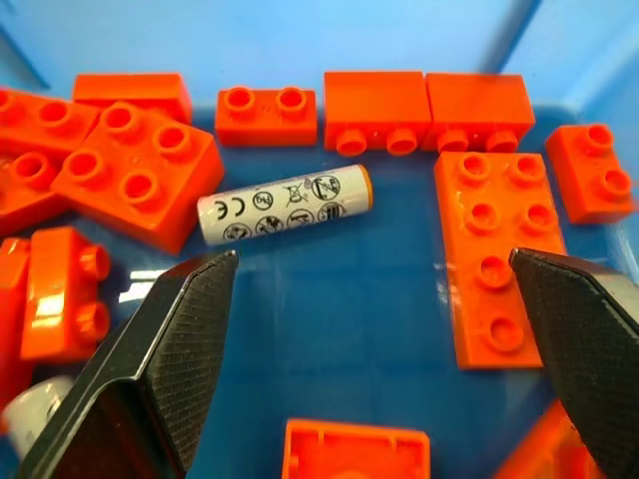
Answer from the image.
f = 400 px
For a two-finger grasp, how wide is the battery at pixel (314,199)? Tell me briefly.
Best guess: 14 mm.

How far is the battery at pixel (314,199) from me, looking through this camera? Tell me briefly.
The depth is 109 mm.

